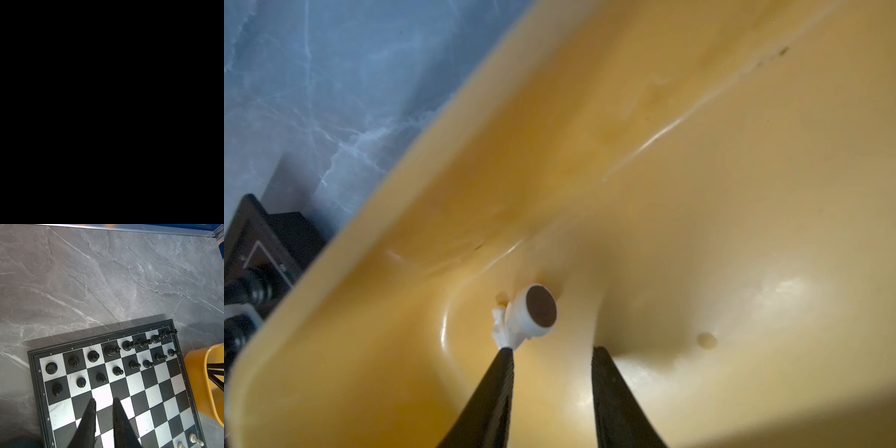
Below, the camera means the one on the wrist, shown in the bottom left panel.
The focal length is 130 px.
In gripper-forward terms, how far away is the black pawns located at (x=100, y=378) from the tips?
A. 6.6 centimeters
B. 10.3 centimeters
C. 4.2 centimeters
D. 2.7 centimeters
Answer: B
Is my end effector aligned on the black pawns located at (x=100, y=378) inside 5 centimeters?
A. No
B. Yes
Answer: A
